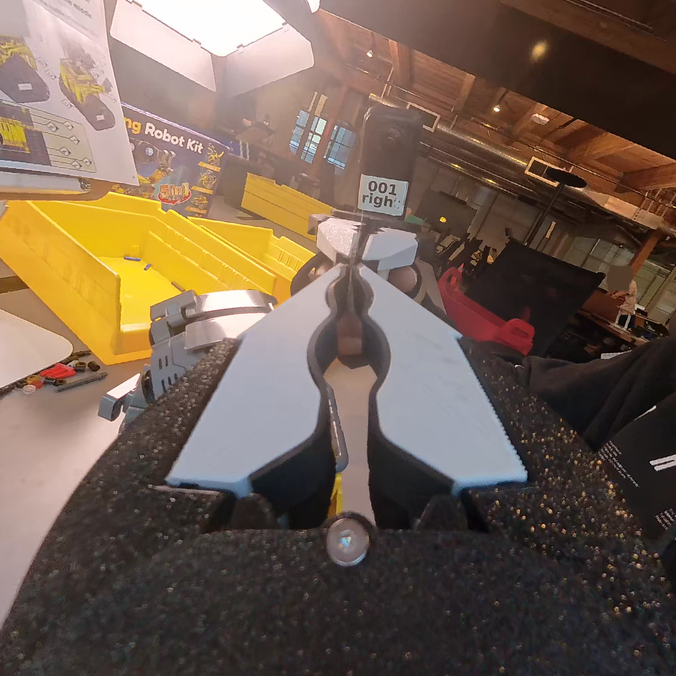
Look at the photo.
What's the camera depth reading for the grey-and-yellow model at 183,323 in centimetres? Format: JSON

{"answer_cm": 19.8}

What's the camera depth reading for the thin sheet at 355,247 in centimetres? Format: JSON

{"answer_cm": 18.3}

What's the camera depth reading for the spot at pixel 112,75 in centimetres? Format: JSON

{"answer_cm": 35.4}

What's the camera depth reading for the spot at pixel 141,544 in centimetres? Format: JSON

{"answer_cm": 6.0}

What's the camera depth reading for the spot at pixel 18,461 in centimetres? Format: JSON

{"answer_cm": 27.3}

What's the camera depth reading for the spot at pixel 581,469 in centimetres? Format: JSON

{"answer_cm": 6.6}

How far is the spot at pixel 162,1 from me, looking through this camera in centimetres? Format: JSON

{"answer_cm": 55.4}

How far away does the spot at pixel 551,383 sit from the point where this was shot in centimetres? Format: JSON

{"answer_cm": 41.3}

